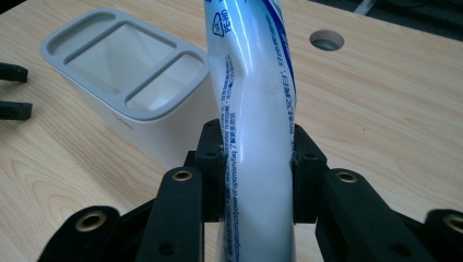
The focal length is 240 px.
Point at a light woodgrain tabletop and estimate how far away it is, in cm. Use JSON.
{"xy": [393, 109], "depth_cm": 27.7}
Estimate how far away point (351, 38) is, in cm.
34.5
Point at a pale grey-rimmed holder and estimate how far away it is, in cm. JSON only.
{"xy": [126, 70], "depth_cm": 19.9}
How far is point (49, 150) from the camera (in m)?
0.28
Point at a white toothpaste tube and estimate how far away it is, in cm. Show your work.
Position in the image: (256, 109)
Edge pixels: (221, 133), (293, 126)
Span in the image = √((293 - 221)² + (133 - 126)²) = 72 px
Physical span ≈ 2.5 cm
Depth = focal length · physical span / span in the image = 240 · 2.5 / 72 = 8.3 cm
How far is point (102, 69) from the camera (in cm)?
20.0
